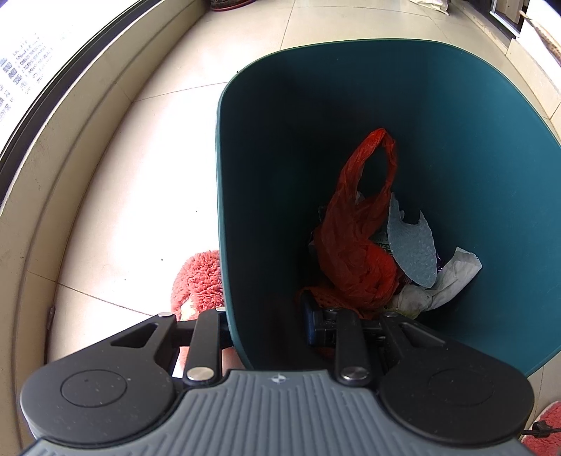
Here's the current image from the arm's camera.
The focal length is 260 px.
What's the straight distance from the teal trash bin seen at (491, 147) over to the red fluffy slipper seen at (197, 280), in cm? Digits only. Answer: 37.1
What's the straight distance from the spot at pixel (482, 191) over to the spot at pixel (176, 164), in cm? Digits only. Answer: 53.8
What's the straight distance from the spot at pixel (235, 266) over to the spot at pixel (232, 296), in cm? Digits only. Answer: 1.6
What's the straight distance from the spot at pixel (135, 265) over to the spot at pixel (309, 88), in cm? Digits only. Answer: 44.2
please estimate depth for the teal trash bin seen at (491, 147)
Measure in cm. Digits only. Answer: 16.1
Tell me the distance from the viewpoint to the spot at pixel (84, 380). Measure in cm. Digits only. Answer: 4.8
